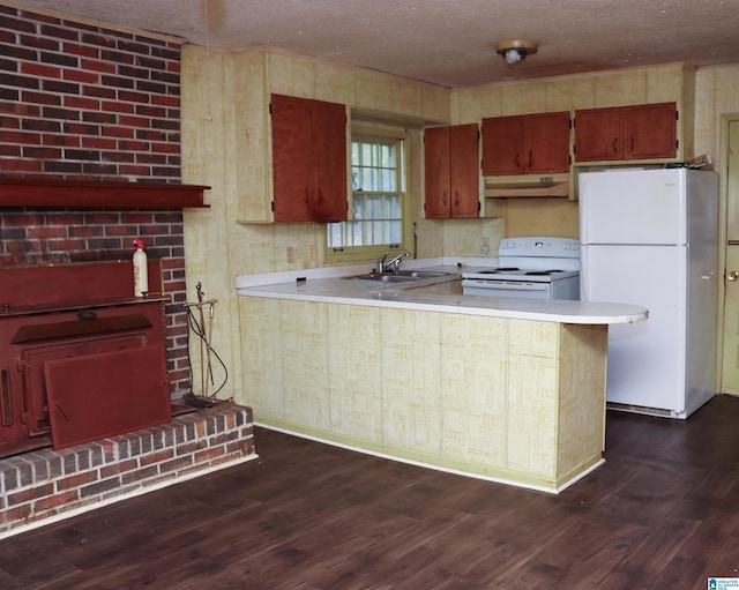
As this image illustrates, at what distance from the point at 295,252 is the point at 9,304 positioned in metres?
2.06

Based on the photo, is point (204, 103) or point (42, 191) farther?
point (204, 103)

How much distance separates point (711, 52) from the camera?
495 centimetres

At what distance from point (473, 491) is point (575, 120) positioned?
313cm

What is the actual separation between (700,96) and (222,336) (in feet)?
12.4

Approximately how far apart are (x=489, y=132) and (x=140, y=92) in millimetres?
2878

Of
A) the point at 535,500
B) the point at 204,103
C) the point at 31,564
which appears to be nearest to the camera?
the point at 31,564

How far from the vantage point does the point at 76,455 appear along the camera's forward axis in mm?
3559

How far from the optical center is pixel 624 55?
5.03m

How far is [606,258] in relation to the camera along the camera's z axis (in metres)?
5.11

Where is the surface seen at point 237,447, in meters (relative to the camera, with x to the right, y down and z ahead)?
(-0.73, 0.85, 4.24)

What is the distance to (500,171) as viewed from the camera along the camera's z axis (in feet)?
19.9

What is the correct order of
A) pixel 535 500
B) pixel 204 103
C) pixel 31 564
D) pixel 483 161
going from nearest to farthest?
1. pixel 31 564
2. pixel 535 500
3. pixel 204 103
4. pixel 483 161

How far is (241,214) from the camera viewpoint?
4.88m

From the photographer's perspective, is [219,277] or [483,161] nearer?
[219,277]

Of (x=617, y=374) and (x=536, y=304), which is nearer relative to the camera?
(x=536, y=304)

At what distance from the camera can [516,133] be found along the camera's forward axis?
234 inches

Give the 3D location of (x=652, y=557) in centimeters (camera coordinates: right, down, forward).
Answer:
(111, 103, 300)

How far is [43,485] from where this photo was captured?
343 centimetres

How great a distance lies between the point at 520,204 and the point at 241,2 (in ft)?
10.9

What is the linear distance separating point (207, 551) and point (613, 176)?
3.48m

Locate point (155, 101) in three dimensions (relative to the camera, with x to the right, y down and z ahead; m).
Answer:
(-1.21, -1.10, 4.34)

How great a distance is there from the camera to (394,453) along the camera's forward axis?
429cm
